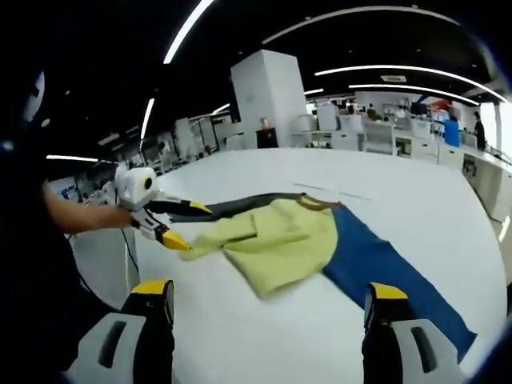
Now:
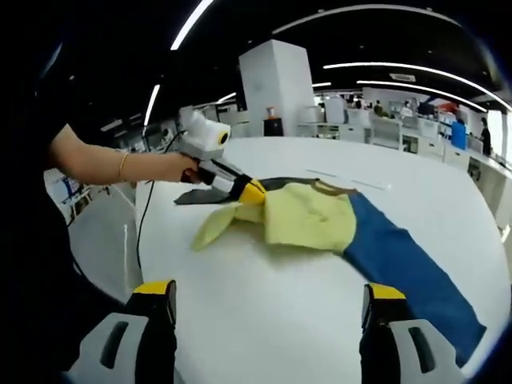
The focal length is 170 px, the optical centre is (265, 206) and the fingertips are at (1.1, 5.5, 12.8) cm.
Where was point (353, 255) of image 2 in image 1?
[333, 271]
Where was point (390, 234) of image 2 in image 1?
[372, 248]
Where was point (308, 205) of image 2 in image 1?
[292, 221]
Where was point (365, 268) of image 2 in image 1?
[345, 284]
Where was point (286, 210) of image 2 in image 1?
[271, 227]
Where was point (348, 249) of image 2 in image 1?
[328, 265]
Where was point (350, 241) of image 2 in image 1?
[330, 257]
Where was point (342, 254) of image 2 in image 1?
[322, 271]
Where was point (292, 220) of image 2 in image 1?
[276, 237]
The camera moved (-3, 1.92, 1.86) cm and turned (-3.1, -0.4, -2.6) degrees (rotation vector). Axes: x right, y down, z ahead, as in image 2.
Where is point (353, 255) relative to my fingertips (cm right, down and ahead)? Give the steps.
Match in image 1: (333, 271)
Lens distortion: too large to triangulate
Estimated depth ≈ 22.3 cm
Right of the camera ≈ 13.1 cm
Down from the camera ≈ 7.4 cm
From the fingertips = (right, down, depth) − fingertips = (13.1, 7.4, 22.3) − (1.1, 5.5, 12.8) = (12.0, 1.9, 9.5) cm
Would the fingertips close on that exact spot? no
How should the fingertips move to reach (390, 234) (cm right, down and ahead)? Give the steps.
Match in image 1: (372, 248)
Lens distortion: too large to triangulate
Estimated depth ≈ 23.6 cm
Right of the camera ≈ 21.9 cm
Down from the camera ≈ 5.0 cm
From the fingertips = (right, down, depth) − fingertips = (21.9, 5.0, 23.6) − (1.1, 5.5, 12.8) = (20.8, -0.5, 10.8) cm
Would the fingertips close on that exact spot? no
